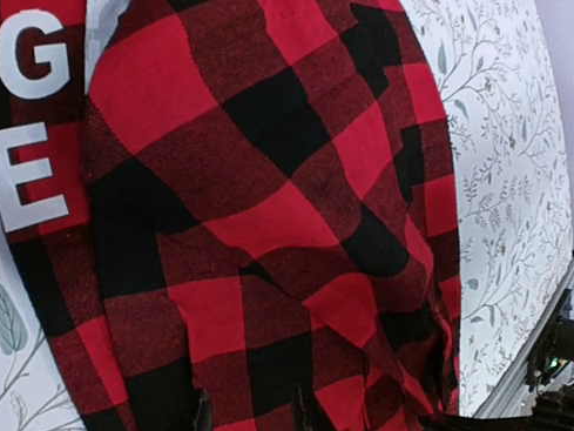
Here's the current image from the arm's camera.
What's the z-distance of the tag @ 29,113 from the camera, in cm? Roughly is fine.
Answer:
12 cm.
Estimate the depth separation of point 261,264 relative to point 99,382. (in cm) Roughly is fine.
Answer:
4 cm.
what depth is point 351,411 at
(in cm) Roughly is fine.
Answer:
22 cm.
What distance is point 134,397 from the camera at, in cm? Roughly is fine.
Answer:
15 cm.
What distance is point 312,331 from the camera at, in cm? Roughly is fine.
Answer:
20 cm.
Could you check which is nearer to the camera, point 521,120 or point 123,197?
Answer:
Point 123,197.
how far between the tag @ 29,113 and point 99,382
(in cm) Roughly is fine.
Answer:
11 cm.
Please give distance of point 134,397 from point 521,120. (in cm) Roughly is fine.
Answer:
47 cm.
